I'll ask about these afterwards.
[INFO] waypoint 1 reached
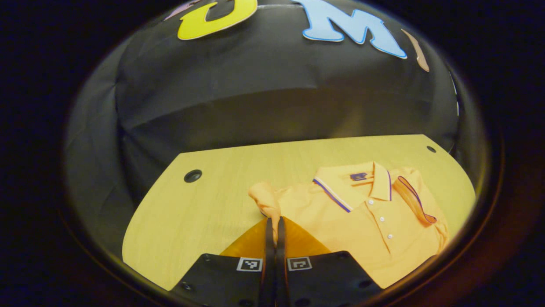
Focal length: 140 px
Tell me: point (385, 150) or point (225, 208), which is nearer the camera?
Point (225, 208).
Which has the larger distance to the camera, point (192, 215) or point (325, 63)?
Point (325, 63).
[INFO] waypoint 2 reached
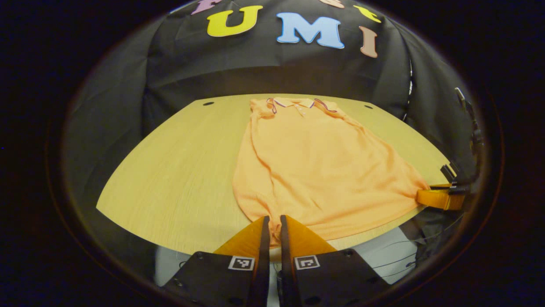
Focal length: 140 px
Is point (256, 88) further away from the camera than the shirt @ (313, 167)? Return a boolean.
True
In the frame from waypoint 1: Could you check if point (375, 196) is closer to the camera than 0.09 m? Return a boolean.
False
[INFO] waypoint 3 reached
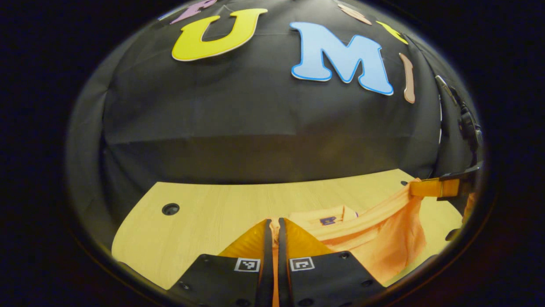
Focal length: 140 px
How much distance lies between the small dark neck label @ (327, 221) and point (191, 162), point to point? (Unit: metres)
About 0.438 m.
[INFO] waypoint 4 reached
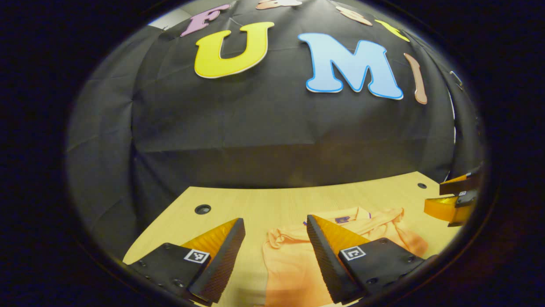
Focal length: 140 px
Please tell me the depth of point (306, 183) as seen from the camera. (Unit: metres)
About 0.497 m.
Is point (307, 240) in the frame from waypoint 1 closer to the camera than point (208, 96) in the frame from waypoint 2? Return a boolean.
True
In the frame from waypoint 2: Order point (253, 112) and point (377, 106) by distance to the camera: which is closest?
Point (253, 112).
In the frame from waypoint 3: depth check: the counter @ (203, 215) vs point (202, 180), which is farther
Point (202, 180).
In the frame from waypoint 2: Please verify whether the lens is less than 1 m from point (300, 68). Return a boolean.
True
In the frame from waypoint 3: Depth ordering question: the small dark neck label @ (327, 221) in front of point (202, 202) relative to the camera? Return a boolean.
True
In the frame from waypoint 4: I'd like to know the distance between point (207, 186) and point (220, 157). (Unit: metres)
About 0.164 m.
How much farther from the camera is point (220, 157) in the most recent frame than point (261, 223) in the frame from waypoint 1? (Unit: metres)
0.365 m.
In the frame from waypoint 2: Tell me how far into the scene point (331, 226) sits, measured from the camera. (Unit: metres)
About 0.144 m.
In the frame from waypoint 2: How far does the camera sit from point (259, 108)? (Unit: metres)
About 0.455 m.
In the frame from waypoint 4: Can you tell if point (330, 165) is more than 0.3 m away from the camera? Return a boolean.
True
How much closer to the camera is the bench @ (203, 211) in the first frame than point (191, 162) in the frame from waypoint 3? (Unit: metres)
0.183 m.
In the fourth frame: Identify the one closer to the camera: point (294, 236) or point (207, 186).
Point (294, 236).
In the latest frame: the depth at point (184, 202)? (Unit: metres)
About 0.404 m.
